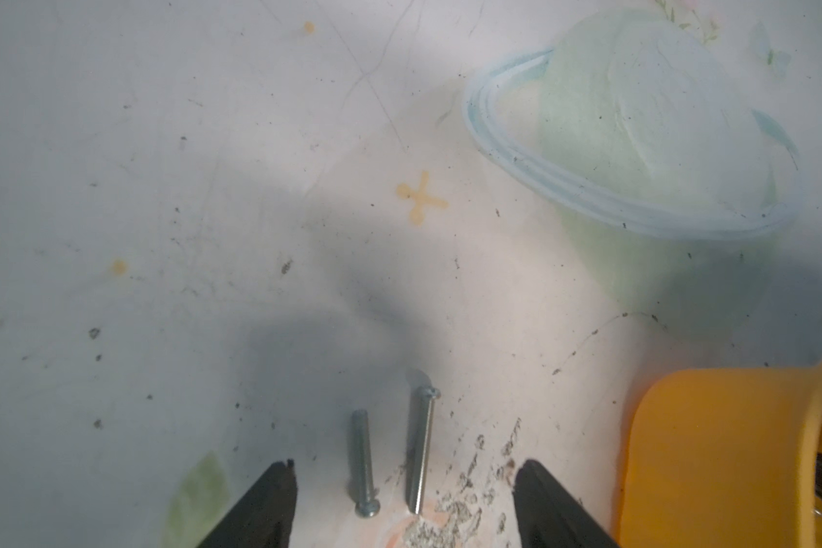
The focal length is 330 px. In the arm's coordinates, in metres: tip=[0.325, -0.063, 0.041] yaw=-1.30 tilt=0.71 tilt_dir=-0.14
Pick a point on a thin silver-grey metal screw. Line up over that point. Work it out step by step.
Thin silver-grey metal screw: pixel (366, 504)
Spot straight below the gripper: (377, 436)
Offset right in the picture ≈ -0.004 m
Offset up in the picture ≈ -0.022 m
Picture right, in the arm's axes = (cos(yaw), sin(yaw)) = (cos(-1.30), sin(-1.30)) = (0.267, -0.964)
Picture up, in the arm's axes = (-sin(yaw), cos(yaw)) = (0.964, 0.267)
Move = offset right × picture right + offset up × picture up = -0.004 × (0.267, -0.964) + (-0.022) × (0.964, 0.267) = (-0.022, -0.002) m
New position = tip + move = (0.325, -0.063) + (-0.022, -0.002) = (0.303, -0.065) m
Length of the move = √((-0.022)² + (-0.002)²) = 0.022 m
Already lined up (within 0.02 m)? 0.022 ≥ 0.02, so no
